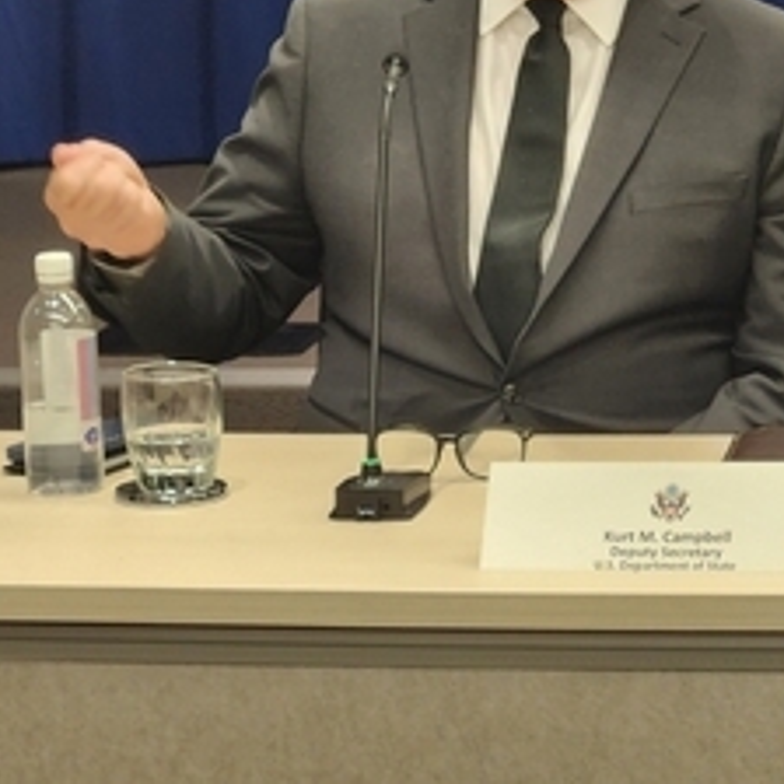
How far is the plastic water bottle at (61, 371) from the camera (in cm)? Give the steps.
Opposite edges: (54, 250), (66, 494)
True size ≈ 20.0 cm
Apparent size = √((66 − 54)² + (494 − 250)²) = 244 px
Focal length ≈ 3020 px
Distance from the camera = focal length × true size / apparent size = 3020 × 20.0 / 244 = 247.5 cm
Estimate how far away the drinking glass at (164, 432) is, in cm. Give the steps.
Opposite edges: (170, 360), (169, 504)
True size ≈ 11.7 cm
Apparent size = √((170 − 169)² + (504 − 360)²) = 144 px
Distance from the camera = focal length × true size / apparent size = 3020 × 11.7 / 144 = 245.4 cm
